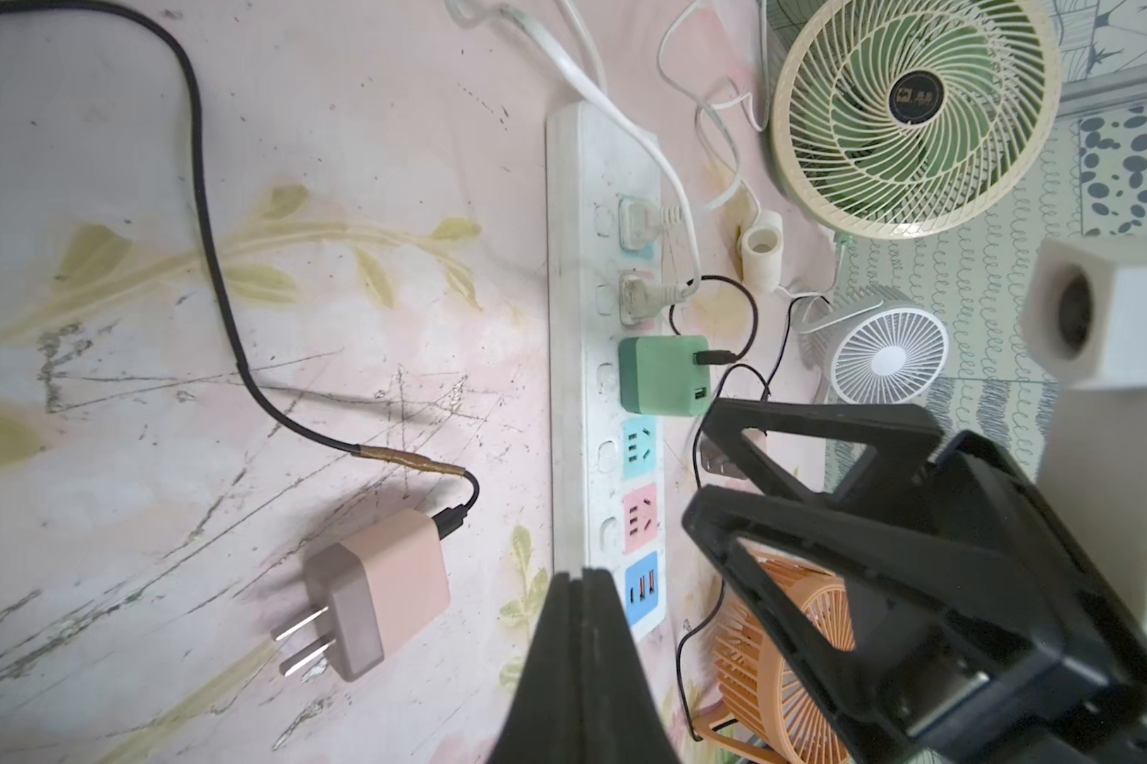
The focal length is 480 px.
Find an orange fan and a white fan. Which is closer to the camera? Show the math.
Orange fan: at (765, 698), depth ≈ 35.1 cm
White fan: at (915, 99), depth ≈ 44.4 cm
Comparison: 35.1 < 44.4
Closer: orange fan
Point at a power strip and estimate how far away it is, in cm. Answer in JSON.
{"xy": [600, 169], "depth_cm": 28.2}
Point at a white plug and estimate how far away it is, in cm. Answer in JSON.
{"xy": [642, 222], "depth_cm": 30.0}
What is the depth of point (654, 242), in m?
0.312
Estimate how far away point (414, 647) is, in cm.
21.9
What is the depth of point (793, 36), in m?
0.525
